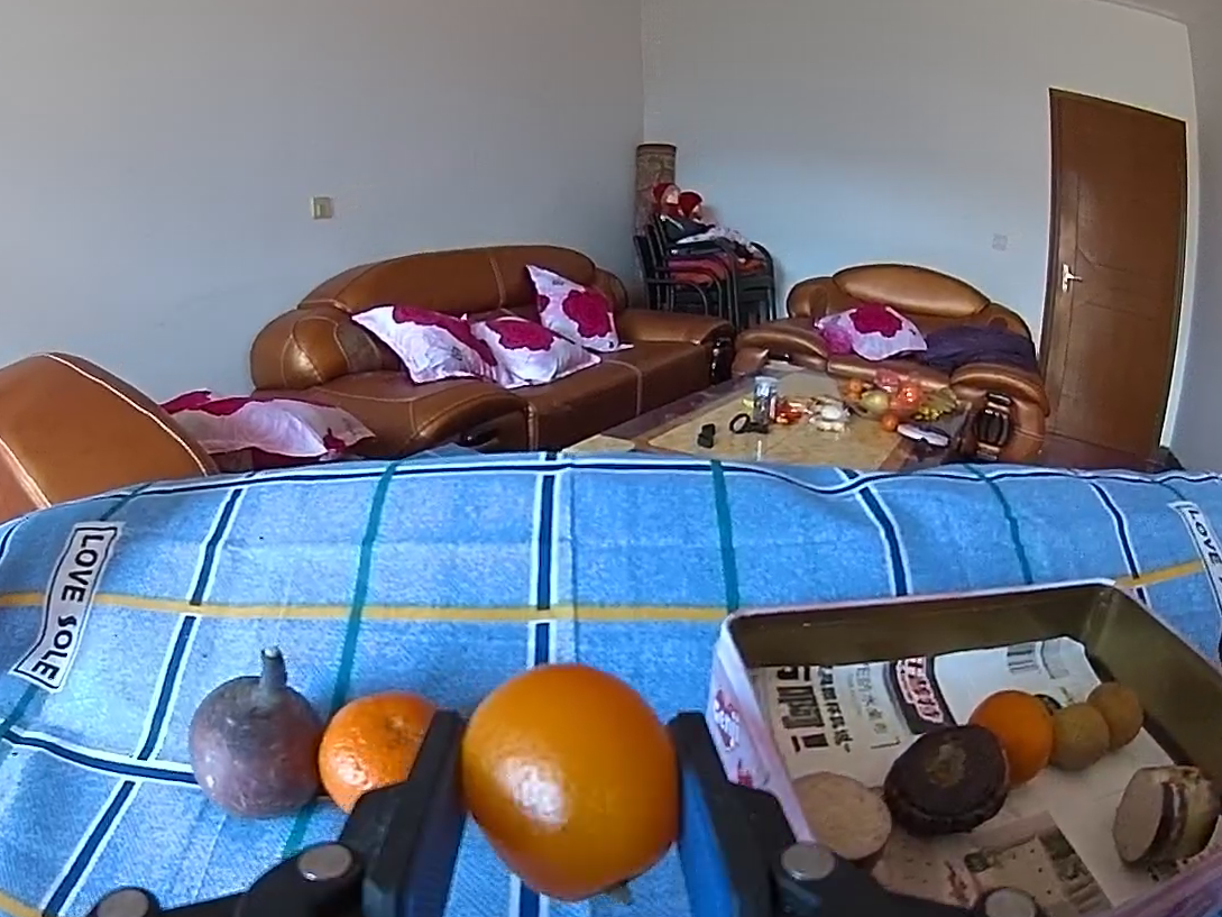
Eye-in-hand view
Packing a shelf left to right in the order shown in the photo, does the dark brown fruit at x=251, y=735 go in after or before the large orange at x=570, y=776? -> before
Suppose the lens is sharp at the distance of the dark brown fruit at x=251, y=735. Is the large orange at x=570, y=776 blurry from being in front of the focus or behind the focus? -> in front of the focus
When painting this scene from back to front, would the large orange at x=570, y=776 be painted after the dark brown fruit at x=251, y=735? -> yes
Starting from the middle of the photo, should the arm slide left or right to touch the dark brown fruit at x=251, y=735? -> left
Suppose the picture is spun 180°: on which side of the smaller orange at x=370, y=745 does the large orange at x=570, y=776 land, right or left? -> left
